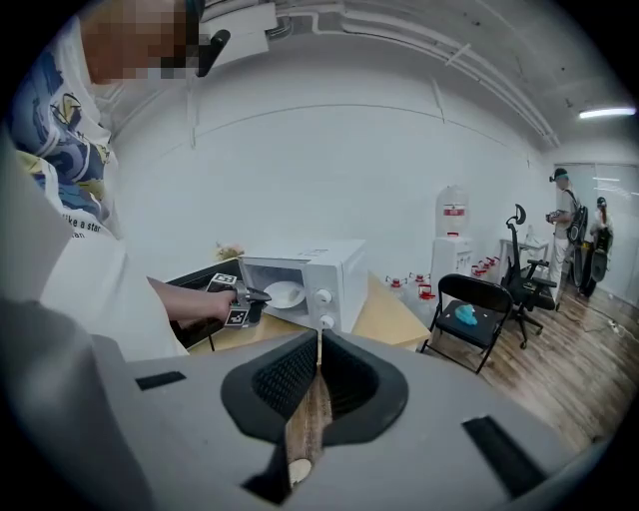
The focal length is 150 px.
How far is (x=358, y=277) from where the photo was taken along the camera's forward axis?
0.46m

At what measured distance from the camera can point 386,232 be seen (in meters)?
1.27

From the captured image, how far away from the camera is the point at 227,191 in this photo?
113.0 centimetres

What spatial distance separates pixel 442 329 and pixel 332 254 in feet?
3.12

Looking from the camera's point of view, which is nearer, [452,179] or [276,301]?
[276,301]

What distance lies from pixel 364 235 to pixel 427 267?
786mm

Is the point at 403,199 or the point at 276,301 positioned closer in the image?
the point at 276,301

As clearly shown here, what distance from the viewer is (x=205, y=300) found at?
11.58 inches

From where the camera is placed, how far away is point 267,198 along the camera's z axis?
1.17 meters

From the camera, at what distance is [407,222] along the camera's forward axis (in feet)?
4.14

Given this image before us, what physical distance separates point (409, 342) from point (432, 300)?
796mm

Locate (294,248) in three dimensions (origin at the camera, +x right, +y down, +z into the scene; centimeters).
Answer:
(-9.6, -2.5, 54.2)

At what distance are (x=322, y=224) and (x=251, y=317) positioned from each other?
0.98 m

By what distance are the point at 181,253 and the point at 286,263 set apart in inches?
60.42

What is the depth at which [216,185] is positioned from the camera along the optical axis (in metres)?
1.11

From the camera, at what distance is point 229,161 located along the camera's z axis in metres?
1.08

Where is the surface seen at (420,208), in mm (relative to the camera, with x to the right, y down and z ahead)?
(944, -442, 1236)

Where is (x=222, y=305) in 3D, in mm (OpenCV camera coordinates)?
(-235, 122, 314)

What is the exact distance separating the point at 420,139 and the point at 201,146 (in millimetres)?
2100

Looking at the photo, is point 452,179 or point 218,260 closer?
point 218,260

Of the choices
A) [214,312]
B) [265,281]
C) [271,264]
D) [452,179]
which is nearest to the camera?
[214,312]

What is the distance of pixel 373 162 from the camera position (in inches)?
44.90

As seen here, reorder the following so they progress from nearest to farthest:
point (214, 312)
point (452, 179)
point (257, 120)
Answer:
point (214, 312) → point (257, 120) → point (452, 179)
